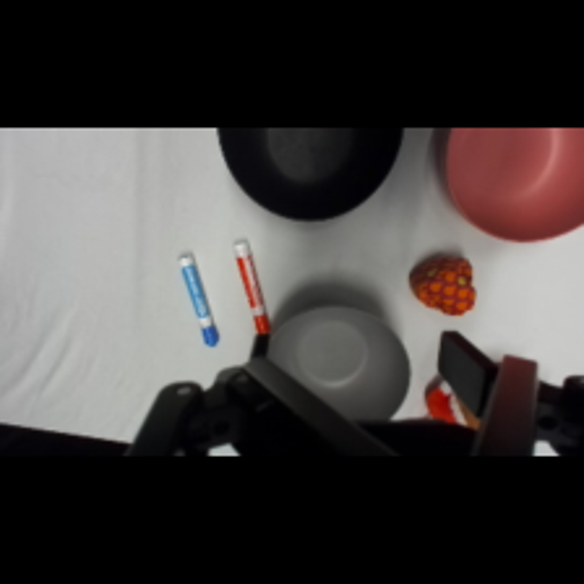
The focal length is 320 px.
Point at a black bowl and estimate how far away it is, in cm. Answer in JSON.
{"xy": [295, 173], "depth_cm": 36.3}
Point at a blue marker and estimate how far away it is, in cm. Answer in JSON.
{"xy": [186, 259], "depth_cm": 38.6}
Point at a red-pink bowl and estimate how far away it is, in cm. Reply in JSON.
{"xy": [509, 183], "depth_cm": 35.2}
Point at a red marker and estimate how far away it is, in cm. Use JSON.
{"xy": [246, 264], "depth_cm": 38.3}
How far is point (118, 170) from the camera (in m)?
0.374
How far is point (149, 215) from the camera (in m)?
0.387
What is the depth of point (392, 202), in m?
0.367
